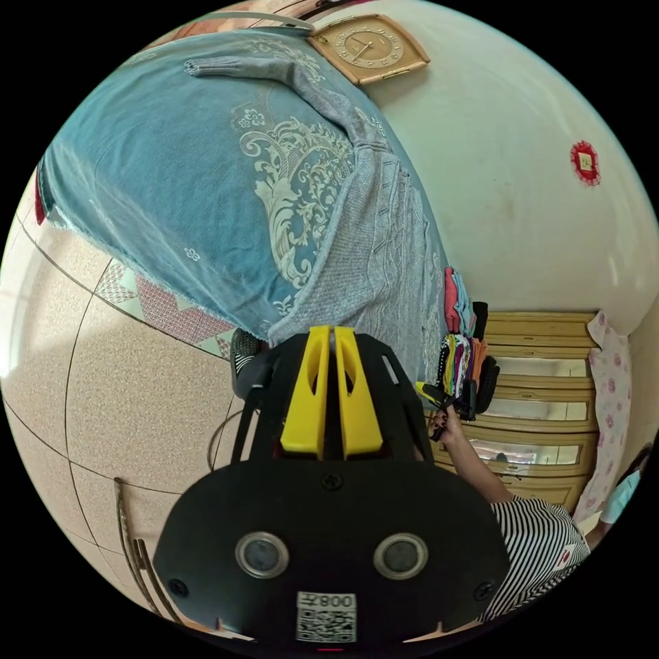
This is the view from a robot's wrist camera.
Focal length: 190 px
- Which is closer to where the photo was taken from, the point at (469, 219) or the point at (502, 355)?
- the point at (469, 219)
- In the actual world, the point at (209, 280) is how far from the point at (257, 272)?
- roughly 5 inches
- The point at (323, 211) or the point at (176, 318): which one is nearer the camera?
- the point at (323, 211)
- Of the point at (444, 198) and the point at (209, 280), which sits deeper in the scene?
- the point at (444, 198)
- Say the depth of the point at (257, 272).
- roughly 13 inches
- Could you work out the distance between the point at (323, 211) and the point at (502, 355)?
- roughly 112 inches
